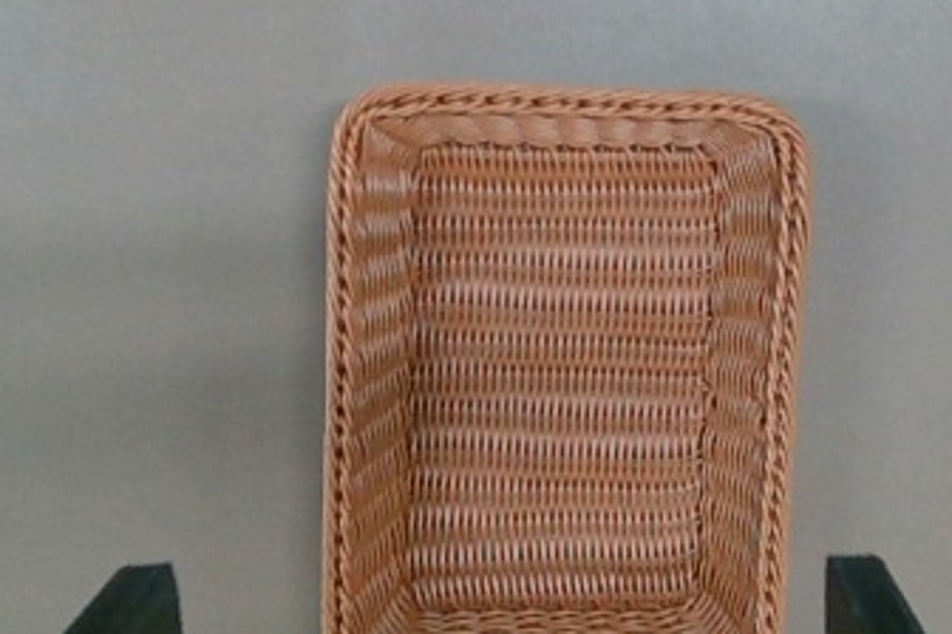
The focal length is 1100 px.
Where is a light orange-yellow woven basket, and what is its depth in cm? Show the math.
Location: (565, 267)
Opposite edges: (330, 399), (792, 410)
Span in the image = √((792 - 330)² + (410 - 399)²) = 462 px
Actual span ≈ 24.0 cm
Distance = focal length · actual span / span in the image = 1100 · 24.0 / 462 = 57.1 cm
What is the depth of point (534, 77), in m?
0.611
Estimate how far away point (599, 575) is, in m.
0.644
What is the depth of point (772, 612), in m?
0.589
